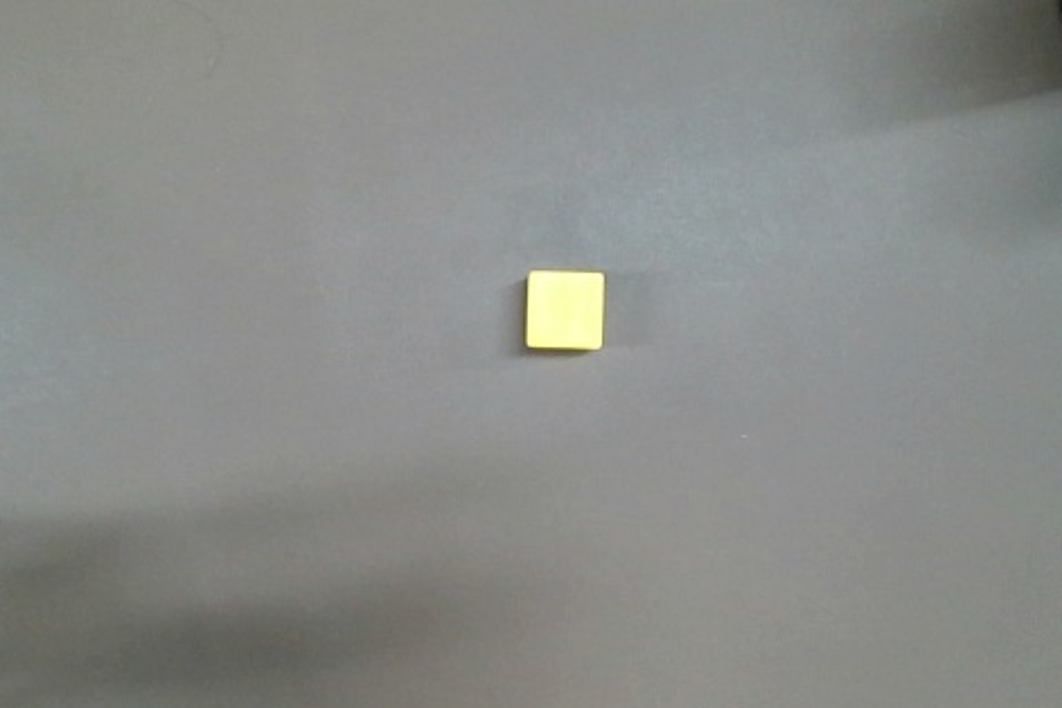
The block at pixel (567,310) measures 2.1 in across.
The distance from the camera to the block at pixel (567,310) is 22.9 in.
